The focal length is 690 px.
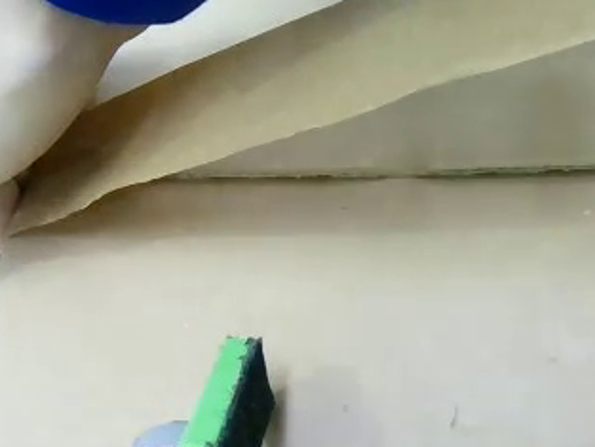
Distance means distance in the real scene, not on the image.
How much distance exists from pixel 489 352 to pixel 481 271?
2.4cm

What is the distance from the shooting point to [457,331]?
0.554 feet

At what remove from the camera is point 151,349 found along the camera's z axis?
0.192 m

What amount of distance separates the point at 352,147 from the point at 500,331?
0.260 ft

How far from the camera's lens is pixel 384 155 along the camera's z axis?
209mm

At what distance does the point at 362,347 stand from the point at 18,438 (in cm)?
10.4

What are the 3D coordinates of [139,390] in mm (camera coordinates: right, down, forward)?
(-44, 46, 185)

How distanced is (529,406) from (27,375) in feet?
0.471

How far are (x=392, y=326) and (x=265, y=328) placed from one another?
3.5cm

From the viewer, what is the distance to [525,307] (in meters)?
0.167

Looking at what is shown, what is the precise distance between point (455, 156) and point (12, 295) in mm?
152

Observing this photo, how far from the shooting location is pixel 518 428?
0.149 metres

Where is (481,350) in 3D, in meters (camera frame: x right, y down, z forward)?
(0.044, 0.032, 0.163)

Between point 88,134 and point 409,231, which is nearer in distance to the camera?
point 409,231

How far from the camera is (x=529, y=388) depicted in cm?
15.4

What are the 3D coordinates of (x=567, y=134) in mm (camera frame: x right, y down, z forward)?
(80, -26, 193)

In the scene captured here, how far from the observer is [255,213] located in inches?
8.38

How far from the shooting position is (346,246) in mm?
195

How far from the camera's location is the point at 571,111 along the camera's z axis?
19.8 centimetres

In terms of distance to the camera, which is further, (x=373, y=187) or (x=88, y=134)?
(x=88, y=134)
